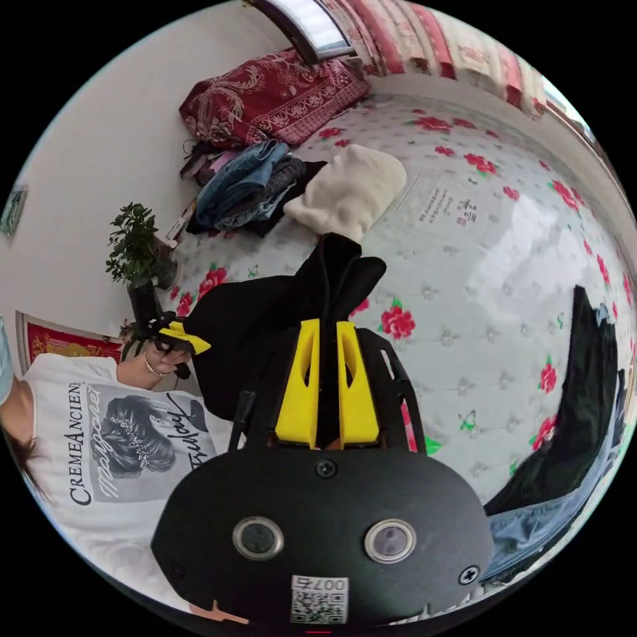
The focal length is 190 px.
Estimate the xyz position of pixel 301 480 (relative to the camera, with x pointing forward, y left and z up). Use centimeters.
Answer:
(4.2, 0.4, -4.3)

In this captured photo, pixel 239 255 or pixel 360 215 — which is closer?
pixel 360 215

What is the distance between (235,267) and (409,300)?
24.42 inches

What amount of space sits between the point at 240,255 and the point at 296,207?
30.6 cm

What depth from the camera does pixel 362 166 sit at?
1.323 feet

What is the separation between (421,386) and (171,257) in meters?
1.447

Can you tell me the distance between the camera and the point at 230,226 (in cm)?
64.2

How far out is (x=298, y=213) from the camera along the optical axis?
0.513 meters

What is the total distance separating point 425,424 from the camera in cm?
34.6

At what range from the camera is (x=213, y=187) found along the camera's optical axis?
45.0 centimetres

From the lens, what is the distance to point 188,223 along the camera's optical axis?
970 millimetres

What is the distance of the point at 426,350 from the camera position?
0.392m

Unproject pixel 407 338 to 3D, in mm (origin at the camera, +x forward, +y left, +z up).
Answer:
(414, -215, -32)

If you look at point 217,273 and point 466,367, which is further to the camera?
point 217,273

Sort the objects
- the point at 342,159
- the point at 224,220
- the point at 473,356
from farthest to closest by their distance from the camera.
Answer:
1. the point at 224,220
2. the point at 342,159
3. the point at 473,356

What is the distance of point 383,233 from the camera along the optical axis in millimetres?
484

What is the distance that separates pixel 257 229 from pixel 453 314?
0.664 meters

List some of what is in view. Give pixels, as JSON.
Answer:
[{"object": "flowered bed", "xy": [504, 278]}]
